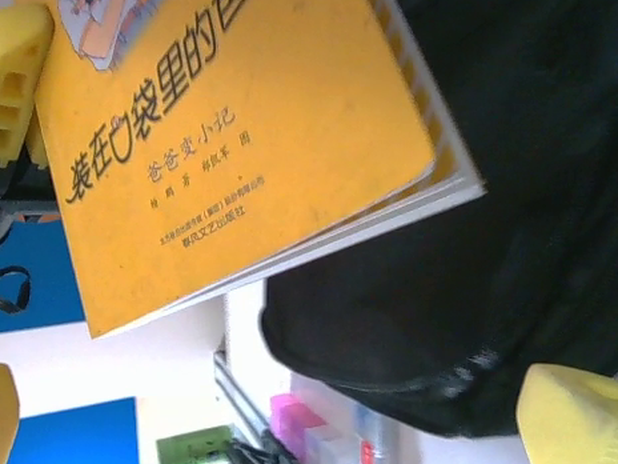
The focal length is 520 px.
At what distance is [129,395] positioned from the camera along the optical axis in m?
0.764

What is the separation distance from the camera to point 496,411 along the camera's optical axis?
8.77 inches

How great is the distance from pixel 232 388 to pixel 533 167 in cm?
64.0

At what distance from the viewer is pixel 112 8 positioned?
164 millimetres

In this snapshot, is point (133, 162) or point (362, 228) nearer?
point (362, 228)

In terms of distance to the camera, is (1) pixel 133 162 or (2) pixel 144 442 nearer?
(1) pixel 133 162

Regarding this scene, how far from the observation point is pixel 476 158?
206 millimetres

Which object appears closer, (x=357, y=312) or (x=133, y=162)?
(x=133, y=162)

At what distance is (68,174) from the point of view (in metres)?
0.189

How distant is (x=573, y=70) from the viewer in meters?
0.171

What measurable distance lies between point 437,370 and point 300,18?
16.5cm

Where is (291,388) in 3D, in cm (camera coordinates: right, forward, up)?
(-2.0, 55.1, -16.2)

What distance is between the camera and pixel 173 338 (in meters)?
0.779

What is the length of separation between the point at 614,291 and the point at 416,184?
0.377 feet

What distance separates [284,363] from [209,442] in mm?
471

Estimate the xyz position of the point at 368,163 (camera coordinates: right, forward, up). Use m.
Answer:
(0.012, 0.108, 0.014)

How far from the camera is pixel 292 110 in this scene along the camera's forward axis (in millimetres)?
120

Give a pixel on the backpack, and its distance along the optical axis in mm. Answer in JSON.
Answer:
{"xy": [542, 151], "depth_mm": 182}
